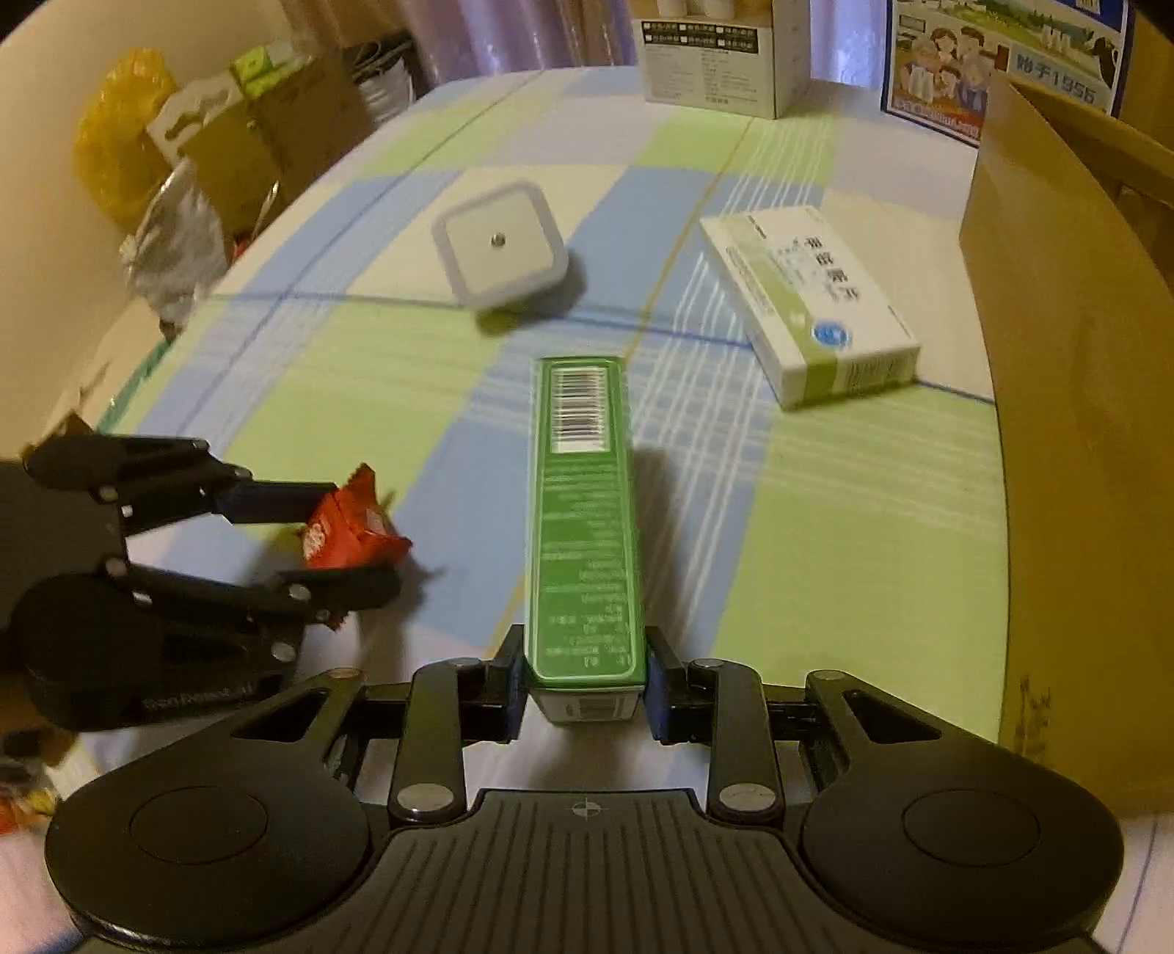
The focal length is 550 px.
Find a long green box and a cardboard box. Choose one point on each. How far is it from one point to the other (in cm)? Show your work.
Long green box: at (585, 621), depth ≈ 12.5 cm
Cardboard box: at (715, 54), depth ≈ 34.2 cm
Gap in the image plane ≈ 43.0 cm
Depth gap = 34.2 - 12.5 = 21.7 cm
Distance = sqrt(gap in the image plane^2 + depth gap^2) = sqrt(43.0^2 + 21.7^2) = 48.2 cm
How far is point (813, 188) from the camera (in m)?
0.312
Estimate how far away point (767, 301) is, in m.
0.227
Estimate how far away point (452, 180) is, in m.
0.398
